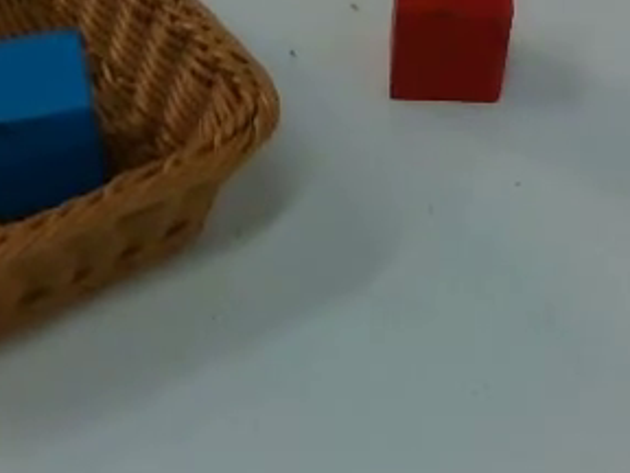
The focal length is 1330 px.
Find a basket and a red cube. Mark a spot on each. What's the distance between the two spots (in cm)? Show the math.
Basket: pixel (224, 101), depth ≈ 50.8 cm
Red cube: pixel (449, 18), depth ≈ 55.6 cm
Offset across the image ≈ 10.2 cm
Depth offset = 55.6 - 50.8 = 4.8 cm
Straight-line distance = √(offset across the image² + depth offset²) = √(10.2² + 4.8²) = 11.3 cm
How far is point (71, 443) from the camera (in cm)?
47.1
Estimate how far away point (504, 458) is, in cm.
46.5
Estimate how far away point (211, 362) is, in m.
0.494
